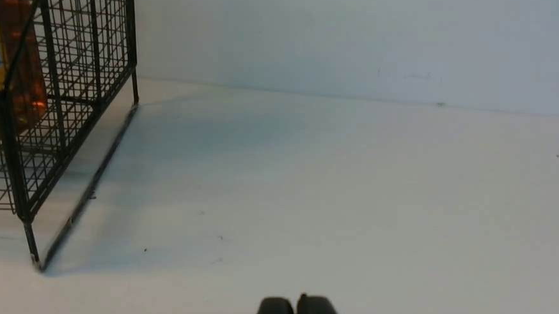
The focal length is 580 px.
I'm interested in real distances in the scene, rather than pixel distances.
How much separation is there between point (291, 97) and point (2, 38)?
293 millimetres

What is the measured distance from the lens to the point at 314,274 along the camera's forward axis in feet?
1.204

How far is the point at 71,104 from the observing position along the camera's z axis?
1.474 ft

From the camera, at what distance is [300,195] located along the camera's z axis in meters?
0.442

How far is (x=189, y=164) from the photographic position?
470mm

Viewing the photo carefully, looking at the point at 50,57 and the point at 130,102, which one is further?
the point at 130,102

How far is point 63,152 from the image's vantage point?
0.378 meters

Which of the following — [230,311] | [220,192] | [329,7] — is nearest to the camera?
[230,311]

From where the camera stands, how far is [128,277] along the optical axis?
35.2 centimetres

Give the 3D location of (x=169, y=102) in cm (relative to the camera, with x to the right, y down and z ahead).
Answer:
(-10.6, -5.2, 56.0)

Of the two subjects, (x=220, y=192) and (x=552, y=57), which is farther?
(x=552, y=57)

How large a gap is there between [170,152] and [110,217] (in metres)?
0.096

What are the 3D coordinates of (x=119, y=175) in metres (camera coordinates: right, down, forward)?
(-0.123, 0.014, 0.448)

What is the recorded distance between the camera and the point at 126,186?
437 millimetres

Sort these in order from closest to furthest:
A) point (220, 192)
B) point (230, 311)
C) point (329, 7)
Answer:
point (230, 311)
point (220, 192)
point (329, 7)

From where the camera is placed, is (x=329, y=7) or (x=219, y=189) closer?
(x=219, y=189)

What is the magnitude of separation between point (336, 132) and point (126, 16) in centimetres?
20.8

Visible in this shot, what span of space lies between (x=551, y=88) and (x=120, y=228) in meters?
0.425

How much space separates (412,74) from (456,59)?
0.138 ft

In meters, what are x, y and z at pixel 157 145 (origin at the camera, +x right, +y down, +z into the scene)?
(-0.103, -0.010, 0.491)

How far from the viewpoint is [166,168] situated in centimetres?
46.2

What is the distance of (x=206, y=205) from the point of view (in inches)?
16.65

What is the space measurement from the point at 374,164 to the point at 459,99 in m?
0.153
